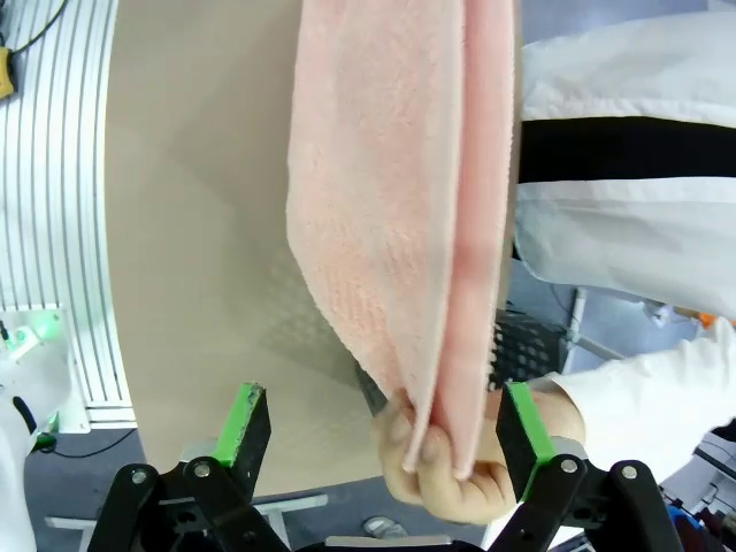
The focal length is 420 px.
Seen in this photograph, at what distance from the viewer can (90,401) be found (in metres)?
0.610

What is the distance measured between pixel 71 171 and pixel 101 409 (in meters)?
0.420

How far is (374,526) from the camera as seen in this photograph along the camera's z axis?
183.5 cm

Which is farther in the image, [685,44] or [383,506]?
[383,506]

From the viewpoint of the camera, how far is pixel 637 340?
2235 mm

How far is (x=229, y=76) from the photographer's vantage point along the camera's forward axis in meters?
0.448

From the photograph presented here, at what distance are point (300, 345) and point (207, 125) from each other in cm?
31.8

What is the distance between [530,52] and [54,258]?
83.8 centimetres

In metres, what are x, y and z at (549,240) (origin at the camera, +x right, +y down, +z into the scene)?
(0.277, -0.067, 0.598)

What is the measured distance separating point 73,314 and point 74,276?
66 mm

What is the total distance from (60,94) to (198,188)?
1.107 ft

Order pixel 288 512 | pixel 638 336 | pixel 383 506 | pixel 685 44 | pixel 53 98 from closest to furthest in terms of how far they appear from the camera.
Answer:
pixel 685 44 → pixel 53 98 → pixel 288 512 → pixel 383 506 → pixel 638 336

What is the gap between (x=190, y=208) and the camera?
0.476 m

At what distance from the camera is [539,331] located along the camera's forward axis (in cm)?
47.3

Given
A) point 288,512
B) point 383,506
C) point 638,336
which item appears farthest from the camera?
point 638,336

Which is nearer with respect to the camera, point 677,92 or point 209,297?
point 677,92

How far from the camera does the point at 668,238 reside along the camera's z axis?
1.307ft

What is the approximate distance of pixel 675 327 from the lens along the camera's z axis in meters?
2.373

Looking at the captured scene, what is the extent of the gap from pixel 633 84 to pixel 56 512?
97.44 inches

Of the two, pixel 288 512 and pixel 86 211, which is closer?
pixel 86 211

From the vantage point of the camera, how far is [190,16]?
1.340ft

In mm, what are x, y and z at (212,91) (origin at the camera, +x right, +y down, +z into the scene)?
(-194, -237, 447)

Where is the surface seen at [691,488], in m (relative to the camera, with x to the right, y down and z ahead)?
(2.813, 1.782, 2.501)
